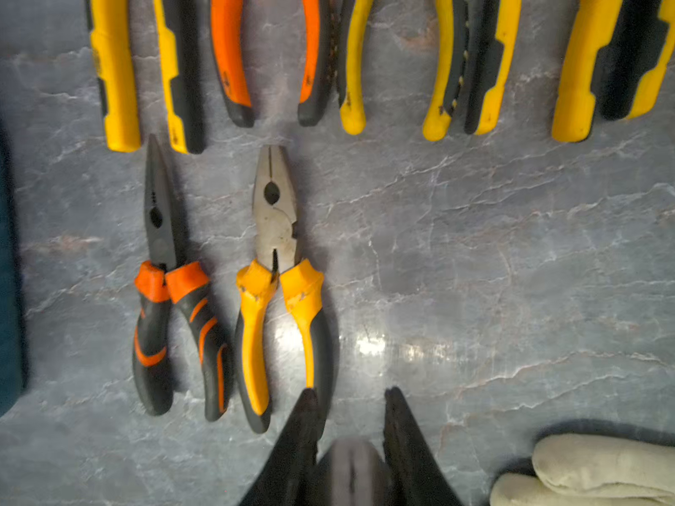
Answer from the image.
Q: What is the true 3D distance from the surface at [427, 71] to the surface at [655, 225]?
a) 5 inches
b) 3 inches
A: a)
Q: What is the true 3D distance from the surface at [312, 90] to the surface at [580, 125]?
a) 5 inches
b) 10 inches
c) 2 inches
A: a)
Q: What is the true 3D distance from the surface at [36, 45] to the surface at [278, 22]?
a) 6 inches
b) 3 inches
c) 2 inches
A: a)
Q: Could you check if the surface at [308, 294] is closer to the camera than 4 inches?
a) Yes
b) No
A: b)
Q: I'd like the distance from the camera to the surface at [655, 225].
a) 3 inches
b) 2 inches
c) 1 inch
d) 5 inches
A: d)
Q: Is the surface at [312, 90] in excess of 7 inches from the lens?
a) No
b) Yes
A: a)
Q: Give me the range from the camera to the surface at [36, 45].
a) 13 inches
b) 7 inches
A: b)
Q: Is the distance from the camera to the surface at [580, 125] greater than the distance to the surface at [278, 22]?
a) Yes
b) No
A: b)
